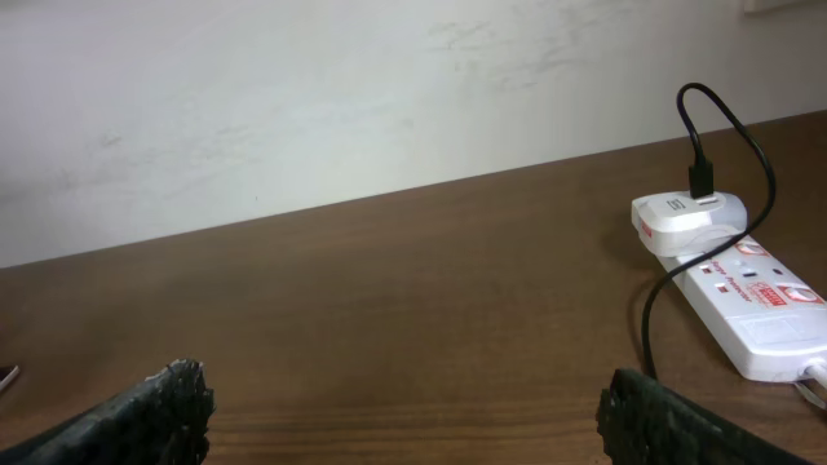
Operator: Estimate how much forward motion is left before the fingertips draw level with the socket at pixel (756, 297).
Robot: The socket at pixel (756, 297): 16.1 cm.
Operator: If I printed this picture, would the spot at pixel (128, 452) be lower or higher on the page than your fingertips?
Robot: The spot at pixel (128, 452) is lower in the picture.
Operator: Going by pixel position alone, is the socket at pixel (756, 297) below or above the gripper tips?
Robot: The socket at pixel (756, 297) appears above the gripper tips in the 2D image.
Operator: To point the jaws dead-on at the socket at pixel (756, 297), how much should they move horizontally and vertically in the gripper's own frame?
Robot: You'd move 22.8 cm right and 8.3 cm down.
